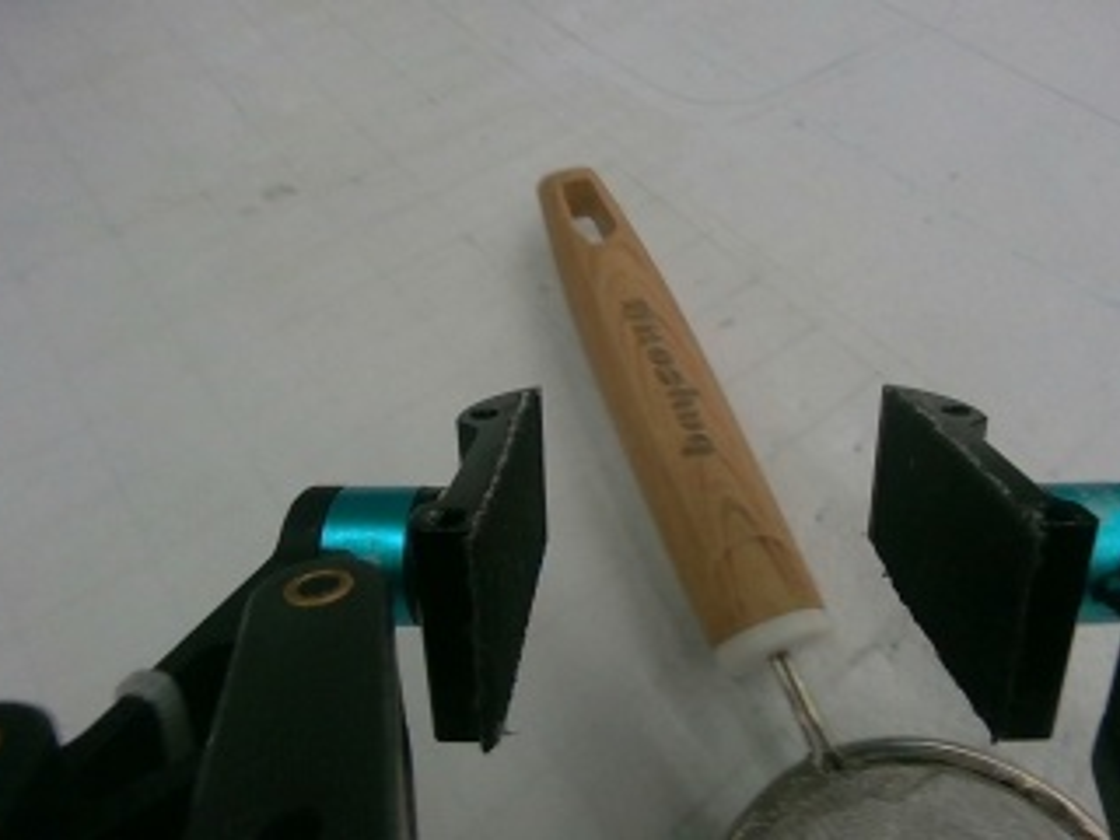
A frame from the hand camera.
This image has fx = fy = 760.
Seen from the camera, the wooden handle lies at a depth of 0.141m.
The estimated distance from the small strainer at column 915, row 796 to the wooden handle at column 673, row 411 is 0.073m.
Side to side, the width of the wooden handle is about 0.021m.
